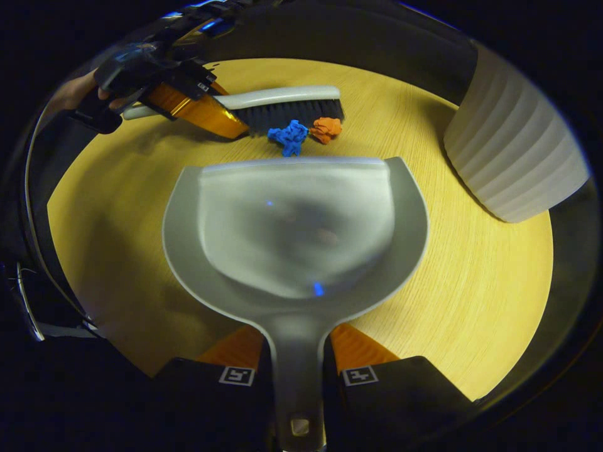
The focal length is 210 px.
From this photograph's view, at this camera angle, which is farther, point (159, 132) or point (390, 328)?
point (159, 132)

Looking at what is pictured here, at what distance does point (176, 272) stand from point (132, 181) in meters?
0.203

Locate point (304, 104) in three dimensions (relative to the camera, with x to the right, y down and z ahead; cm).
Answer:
(0.4, -15.1, 18.2)

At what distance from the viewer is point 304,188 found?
0.546ft

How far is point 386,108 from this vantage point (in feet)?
0.762

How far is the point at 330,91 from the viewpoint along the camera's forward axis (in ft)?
0.560

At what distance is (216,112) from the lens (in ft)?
0.510

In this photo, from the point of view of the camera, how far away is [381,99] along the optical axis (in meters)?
0.243

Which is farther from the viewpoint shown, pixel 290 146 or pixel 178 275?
pixel 290 146

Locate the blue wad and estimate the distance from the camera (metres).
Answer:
(289, 137), 0.185 metres

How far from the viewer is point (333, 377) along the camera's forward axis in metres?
0.064

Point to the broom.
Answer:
(277,108)

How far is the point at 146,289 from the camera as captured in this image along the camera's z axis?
14.6 cm

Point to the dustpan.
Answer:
[296, 231]

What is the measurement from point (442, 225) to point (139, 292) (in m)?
0.315

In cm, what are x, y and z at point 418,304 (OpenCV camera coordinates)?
(9.8, 7.4, 13.6)

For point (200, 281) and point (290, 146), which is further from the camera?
point (290, 146)

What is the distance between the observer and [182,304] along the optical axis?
0.464 ft

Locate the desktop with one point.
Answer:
(478, 276)

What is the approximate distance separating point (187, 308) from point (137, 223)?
127mm

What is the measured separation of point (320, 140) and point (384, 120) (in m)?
0.109
